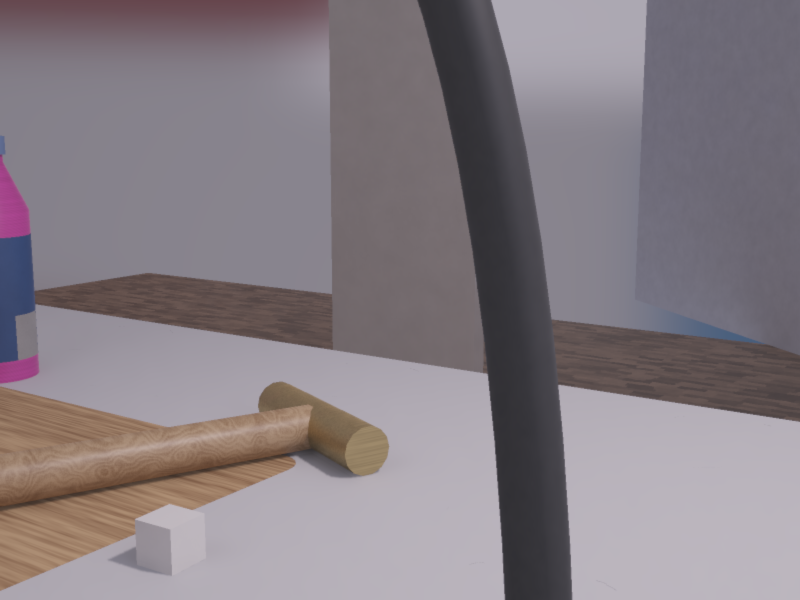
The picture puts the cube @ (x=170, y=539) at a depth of 41.2 cm.
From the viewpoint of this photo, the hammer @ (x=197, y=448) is 52.6 cm away.
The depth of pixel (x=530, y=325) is 19.0 cm.
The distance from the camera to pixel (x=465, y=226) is 294.4 cm.
